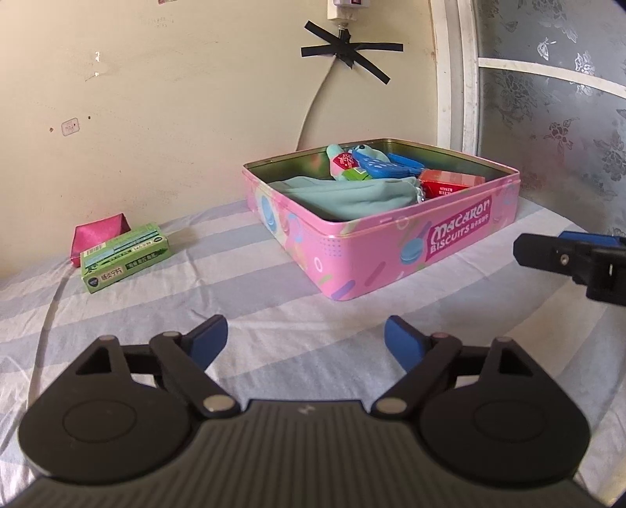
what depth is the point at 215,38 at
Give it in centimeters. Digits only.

35.3

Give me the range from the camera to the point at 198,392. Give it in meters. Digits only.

0.064

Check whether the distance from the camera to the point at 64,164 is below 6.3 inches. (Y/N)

N

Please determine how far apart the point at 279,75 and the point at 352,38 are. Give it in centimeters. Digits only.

16.7

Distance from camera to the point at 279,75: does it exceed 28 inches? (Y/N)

N

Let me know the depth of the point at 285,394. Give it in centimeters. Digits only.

16.8

